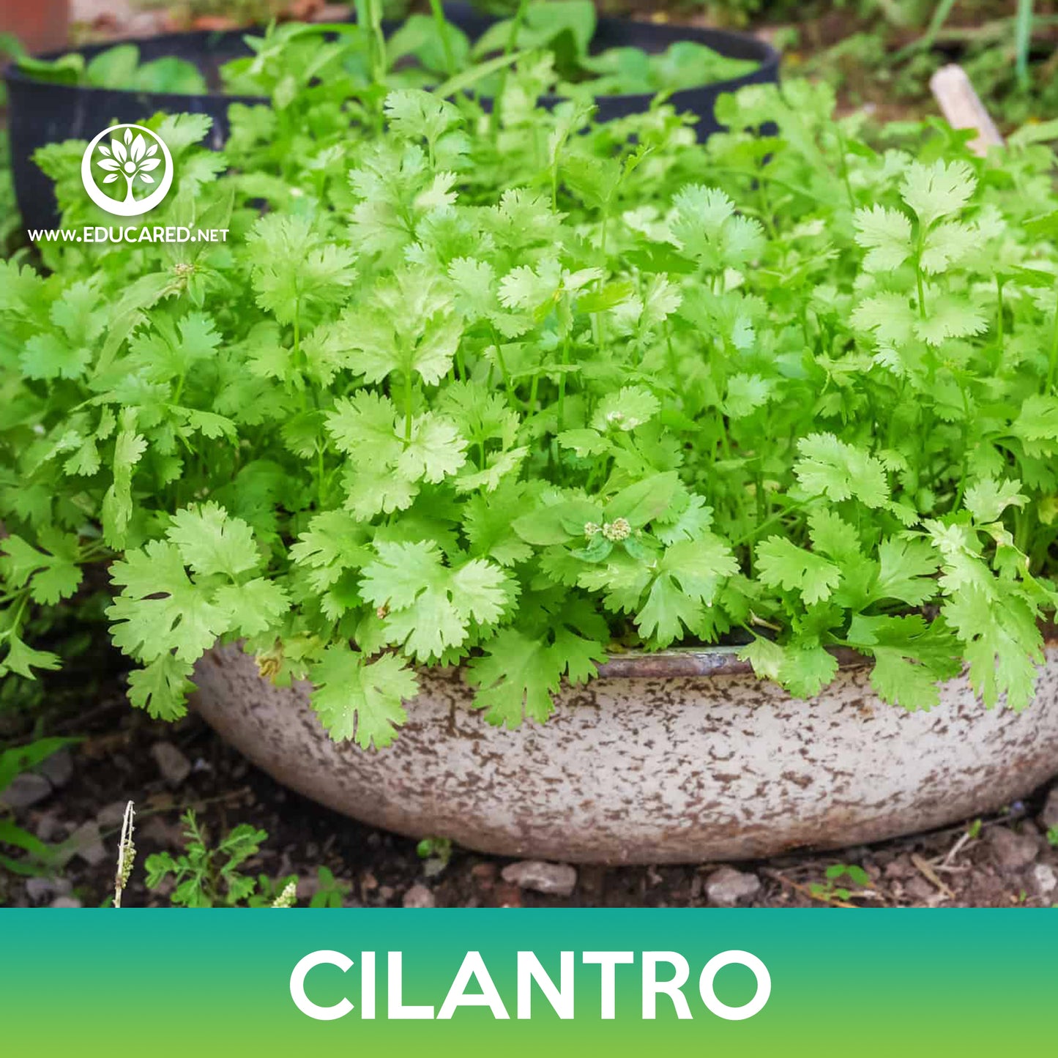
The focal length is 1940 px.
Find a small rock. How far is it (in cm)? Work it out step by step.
Position in the image: (542, 877)
Edge pixels: (504, 870), (575, 881)
Size in the image = √((575 - 504)² + (881 - 870)²) = 72 px
True size ≈ 3.3 cm
Depth = focal length × true size / size in the image = 1940 × 3.3 / 72 = 88.9 cm
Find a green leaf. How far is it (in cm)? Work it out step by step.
Position in the image: (432, 597)
Edge pixels: (360, 585), (503, 608)
Size in the image = √((503 - 360)² + (608 - 585)²) = 145 px
True size ≈ 5.2 cm
Depth = focal length × true size / size in the image = 1940 × 5.2 / 145 = 69.6 cm
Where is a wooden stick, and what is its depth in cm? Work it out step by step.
Position in the image: (964, 107)
Edge pixels: (939, 70), (991, 146)
Size in the image = √((991 - 939)² + (146 - 70)²) = 92 px
True size ≈ 5.8 cm
Depth = focal length × true size / size in the image = 1940 × 5.8 / 92 = 122.3 cm
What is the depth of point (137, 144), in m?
0.85
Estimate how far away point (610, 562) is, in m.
0.71
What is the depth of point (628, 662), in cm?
73.7
